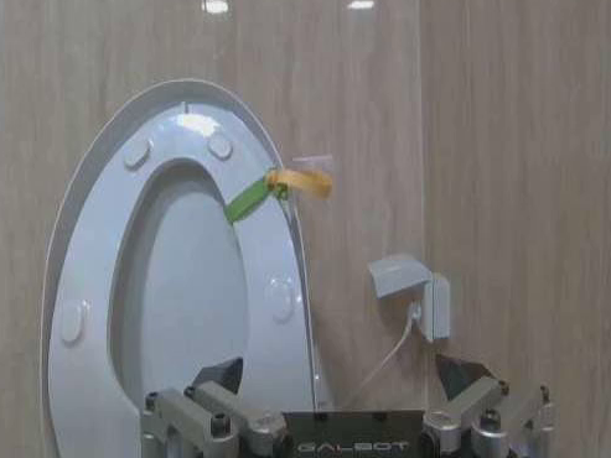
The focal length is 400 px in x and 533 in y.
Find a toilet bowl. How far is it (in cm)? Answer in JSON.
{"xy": [164, 290], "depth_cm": 62.8}
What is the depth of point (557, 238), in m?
0.479
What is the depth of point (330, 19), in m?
0.890
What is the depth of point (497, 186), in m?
0.612
